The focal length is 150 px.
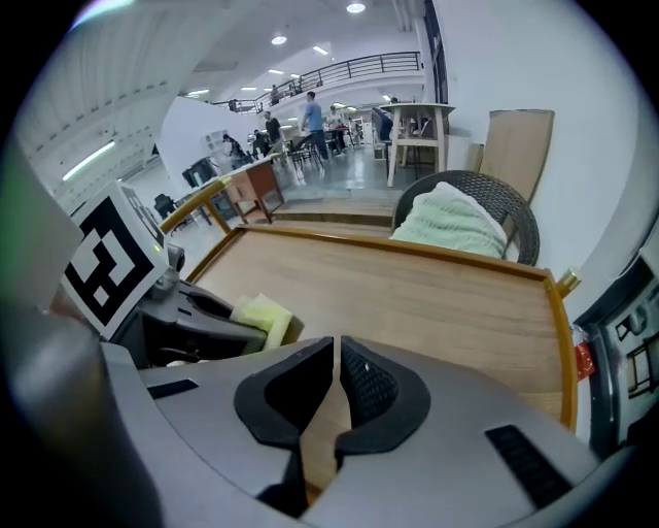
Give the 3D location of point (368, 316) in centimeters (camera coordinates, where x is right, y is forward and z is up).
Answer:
(3.4, 16.0, -5.8)

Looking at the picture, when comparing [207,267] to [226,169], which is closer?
[207,267]

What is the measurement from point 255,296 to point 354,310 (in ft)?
0.481

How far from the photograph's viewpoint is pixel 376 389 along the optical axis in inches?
2.53

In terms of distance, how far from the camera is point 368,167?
2118 mm

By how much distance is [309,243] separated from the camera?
265 mm

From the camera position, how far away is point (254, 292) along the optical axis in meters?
0.218

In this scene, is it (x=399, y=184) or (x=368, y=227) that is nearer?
(x=368, y=227)

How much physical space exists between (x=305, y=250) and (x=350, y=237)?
0.078 m

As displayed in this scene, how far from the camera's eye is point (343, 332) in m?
0.154

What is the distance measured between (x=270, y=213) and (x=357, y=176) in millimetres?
1212

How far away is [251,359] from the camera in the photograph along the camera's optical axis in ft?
0.220

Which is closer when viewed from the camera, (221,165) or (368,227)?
(368,227)

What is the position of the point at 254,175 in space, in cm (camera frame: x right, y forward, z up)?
(-89.0, 144.1, 93.7)

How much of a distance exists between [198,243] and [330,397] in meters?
3.067

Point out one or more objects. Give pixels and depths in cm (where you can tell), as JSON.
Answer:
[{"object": "green towel", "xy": [453, 228], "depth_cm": 41.2}, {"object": "dark wicker basket", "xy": [528, 230]}]

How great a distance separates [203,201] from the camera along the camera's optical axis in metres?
0.282

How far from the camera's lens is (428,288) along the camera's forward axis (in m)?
0.164
